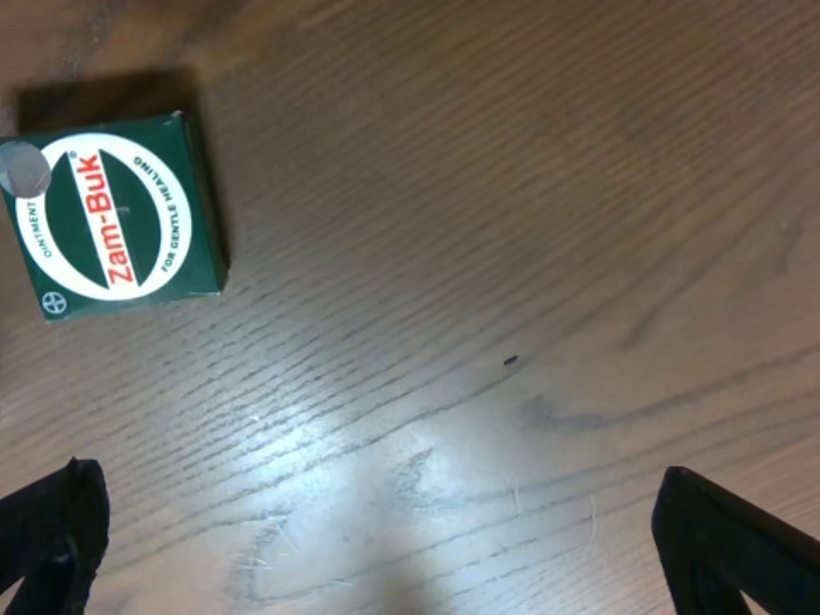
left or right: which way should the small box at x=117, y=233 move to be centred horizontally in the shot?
right
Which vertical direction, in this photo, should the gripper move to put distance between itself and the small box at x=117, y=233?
down
